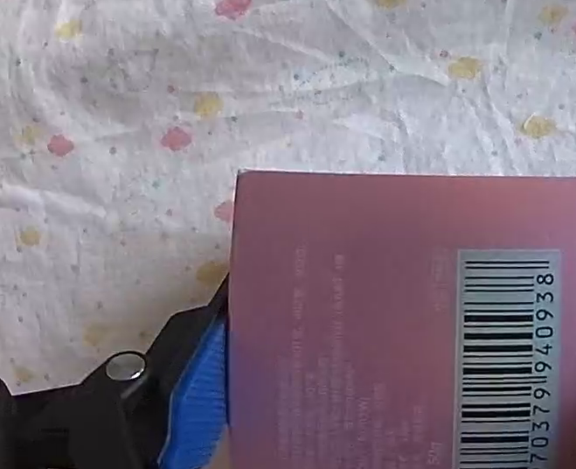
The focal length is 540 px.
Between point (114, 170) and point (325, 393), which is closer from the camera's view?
point (325, 393)

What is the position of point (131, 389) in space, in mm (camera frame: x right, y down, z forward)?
(-26, 25, 81)

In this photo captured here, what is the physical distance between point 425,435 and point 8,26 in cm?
16.7

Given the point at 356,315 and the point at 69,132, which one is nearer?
the point at 356,315

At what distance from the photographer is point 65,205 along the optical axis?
0.168m

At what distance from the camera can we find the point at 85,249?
0.167 metres

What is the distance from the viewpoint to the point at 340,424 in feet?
0.300

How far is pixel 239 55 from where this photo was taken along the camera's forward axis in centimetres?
14.5

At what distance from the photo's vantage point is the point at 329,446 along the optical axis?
0.300ft

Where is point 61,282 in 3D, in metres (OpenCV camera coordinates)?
(-0.077, 0.019, 0.170)

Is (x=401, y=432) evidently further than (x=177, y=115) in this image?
No

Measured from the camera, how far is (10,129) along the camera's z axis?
0.163 metres

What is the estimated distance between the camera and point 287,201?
0.098 metres

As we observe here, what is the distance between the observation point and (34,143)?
16.4cm

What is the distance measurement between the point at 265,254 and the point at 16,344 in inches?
5.07

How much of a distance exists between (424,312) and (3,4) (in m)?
0.166

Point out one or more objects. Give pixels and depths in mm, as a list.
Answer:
- flowered cloth [434,3]: 132 mm
- pink box [434,361]: 88 mm

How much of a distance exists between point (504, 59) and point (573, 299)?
84mm
